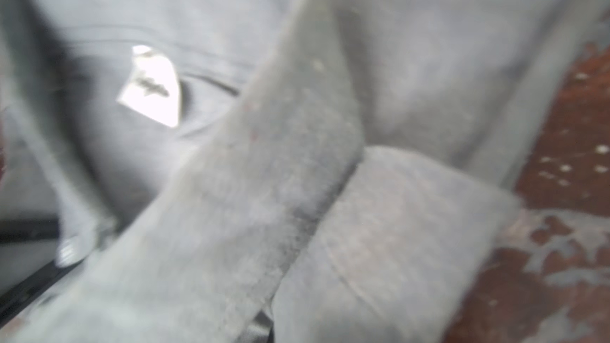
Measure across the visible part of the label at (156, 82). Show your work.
Physical size ≈ 2.3 cm
Opposite edges: (146, 116), (165, 55)
Size in pixels = sqrt((165 - 146)^2 + (116 - 55)^2) = 64 px
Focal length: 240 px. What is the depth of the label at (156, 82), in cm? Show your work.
Depth = focal length * physical size / size in pixels = 240 * 2.3 / 64 = 8.6 cm
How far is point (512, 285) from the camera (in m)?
0.082
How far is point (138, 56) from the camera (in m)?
0.094
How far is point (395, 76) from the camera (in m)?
0.073
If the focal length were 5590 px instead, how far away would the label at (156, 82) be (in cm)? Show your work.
Depth = focal length * physical size / size in pixels = 5590 * 2.3 / 64 = 200.9 cm
